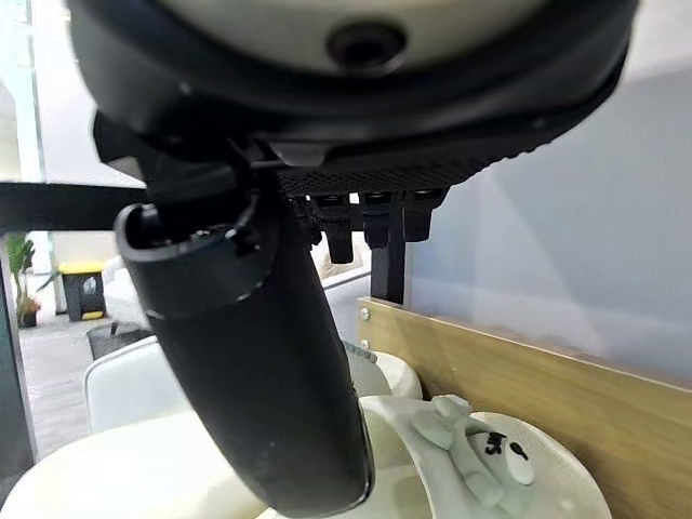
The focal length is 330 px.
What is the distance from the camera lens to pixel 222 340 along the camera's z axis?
0.059 meters

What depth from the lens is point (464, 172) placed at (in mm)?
70

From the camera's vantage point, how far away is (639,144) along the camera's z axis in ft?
0.365

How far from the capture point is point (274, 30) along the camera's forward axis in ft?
0.130

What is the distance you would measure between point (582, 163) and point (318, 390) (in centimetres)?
13.1

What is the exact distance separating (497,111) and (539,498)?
0.107 m

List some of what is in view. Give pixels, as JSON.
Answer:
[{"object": "cream slipper", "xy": [476, 455]}]

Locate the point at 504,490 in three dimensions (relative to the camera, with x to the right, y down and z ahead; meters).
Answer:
(0.046, 0.063, 0.093)

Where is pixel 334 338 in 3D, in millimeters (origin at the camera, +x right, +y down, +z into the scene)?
(-2, 16, 74)

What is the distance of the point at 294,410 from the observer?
0.069 m

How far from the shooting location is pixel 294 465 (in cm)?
7.8

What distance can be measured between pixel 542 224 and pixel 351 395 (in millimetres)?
113

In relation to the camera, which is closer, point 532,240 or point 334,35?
point 334,35

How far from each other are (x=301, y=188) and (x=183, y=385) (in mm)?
48

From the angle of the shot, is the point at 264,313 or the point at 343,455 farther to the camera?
the point at 343,455

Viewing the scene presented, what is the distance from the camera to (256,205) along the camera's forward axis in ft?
0.185

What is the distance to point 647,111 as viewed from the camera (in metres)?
0.109

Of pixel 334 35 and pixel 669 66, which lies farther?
pixel 669 66
